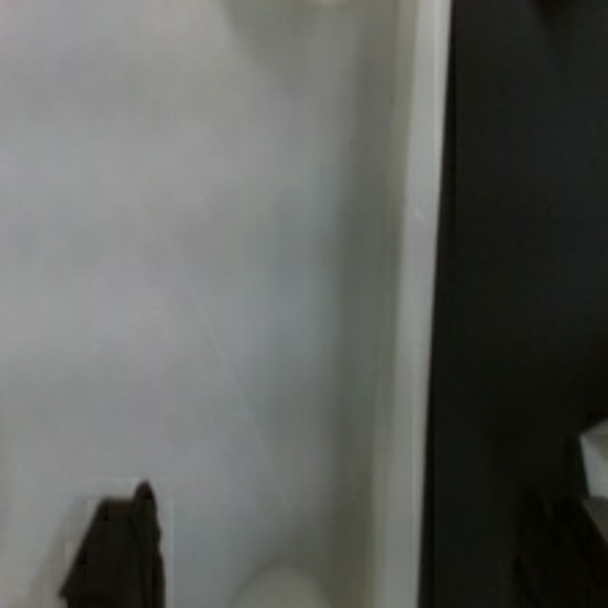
1. Estimate depth: the black table at x=530, y=245. (in centimeters) A rough figure will do. Don't use digits.
thirteen centimetres
2. Estimate depth: the surface at x=427, y=451. (in centimeters) A rough figure will do. Don't use digits.
thirteen centimetres
3. Estimate the camera's range to the surface at x=568, y=370. (in centimeters) A rough figure will do. Don't use digits.
thirteen centimetres
4. Depth of the surface at x=460, y=503 from the viewer? (in centimeters) A rough figure will do. Don't use digits.
fourteen centimetres
